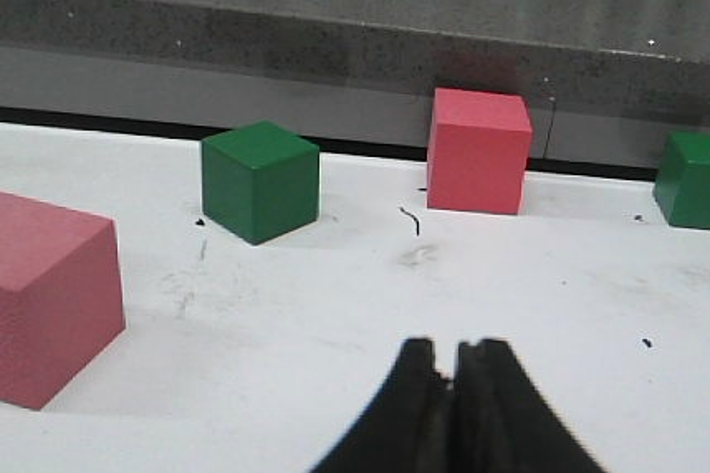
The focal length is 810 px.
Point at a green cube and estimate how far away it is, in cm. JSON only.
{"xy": [260, 181], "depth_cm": 44.1}
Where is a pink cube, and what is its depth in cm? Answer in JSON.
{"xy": [22, 293], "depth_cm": 30.4}
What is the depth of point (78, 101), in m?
0.557
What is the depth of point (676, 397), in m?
0.386
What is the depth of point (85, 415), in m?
0.331
